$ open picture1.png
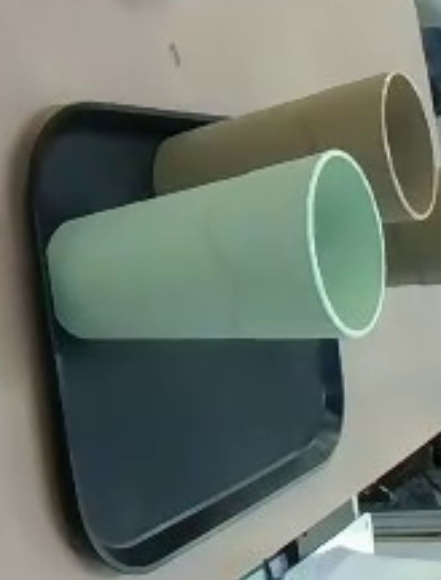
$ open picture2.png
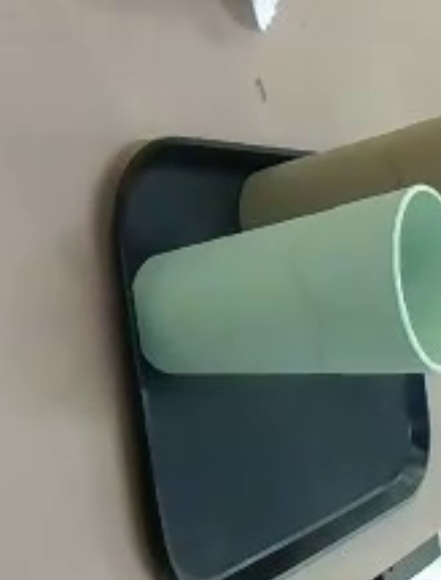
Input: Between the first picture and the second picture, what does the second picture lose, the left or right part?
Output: right
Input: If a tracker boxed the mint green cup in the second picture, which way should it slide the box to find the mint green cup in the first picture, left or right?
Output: left
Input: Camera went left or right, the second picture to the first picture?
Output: right
